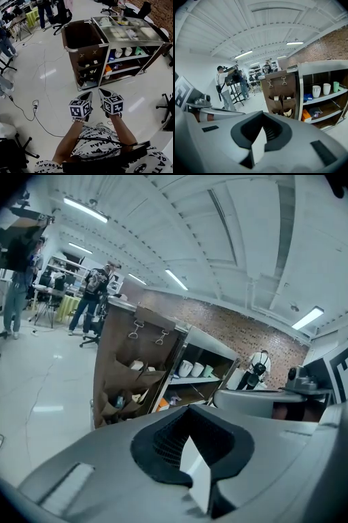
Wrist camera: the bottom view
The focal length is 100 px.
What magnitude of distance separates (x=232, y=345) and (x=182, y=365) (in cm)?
289.9

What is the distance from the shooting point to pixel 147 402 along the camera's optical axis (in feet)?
1.775

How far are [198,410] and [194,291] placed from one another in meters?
4.434

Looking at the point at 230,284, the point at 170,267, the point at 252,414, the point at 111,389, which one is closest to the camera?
the point at 252,414

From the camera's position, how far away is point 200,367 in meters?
0.696

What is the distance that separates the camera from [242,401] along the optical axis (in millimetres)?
84

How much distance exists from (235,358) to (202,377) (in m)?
0.383

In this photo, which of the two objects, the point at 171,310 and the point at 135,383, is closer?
the point at 135,383

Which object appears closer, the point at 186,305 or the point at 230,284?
the point at 230,284

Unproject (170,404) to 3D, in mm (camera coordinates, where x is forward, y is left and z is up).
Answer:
(741, 34, -431)

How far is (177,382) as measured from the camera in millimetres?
580

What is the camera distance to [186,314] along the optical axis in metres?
3.827

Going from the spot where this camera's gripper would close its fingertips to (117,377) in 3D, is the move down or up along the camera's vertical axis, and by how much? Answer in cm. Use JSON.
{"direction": "down", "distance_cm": 4.9}

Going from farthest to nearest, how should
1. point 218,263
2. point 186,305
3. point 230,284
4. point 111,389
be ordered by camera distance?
point 186,305 > point 230,284 > point 218,263 > point 111,389

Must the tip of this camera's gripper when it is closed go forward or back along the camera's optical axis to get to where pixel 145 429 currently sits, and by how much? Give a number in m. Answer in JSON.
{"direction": "back", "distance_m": 0.050}

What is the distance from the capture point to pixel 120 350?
1.099 ft

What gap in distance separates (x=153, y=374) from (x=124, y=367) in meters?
0.132

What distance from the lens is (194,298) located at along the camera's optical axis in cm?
375.7

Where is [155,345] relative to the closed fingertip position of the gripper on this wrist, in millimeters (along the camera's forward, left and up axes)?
(289, 91, 69)

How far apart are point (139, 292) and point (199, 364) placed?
5.930m

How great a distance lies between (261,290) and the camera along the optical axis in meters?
1.745

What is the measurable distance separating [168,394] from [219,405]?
2.615 ft

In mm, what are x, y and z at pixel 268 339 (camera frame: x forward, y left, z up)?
(2394, -2858, 293)

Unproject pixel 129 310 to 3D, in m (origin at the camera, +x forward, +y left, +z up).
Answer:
(0.284, 0.133, 0.113)

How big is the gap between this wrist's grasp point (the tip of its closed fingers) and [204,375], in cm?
75.2

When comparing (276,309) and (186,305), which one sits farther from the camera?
(186,305)

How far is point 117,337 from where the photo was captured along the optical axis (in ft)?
1.026
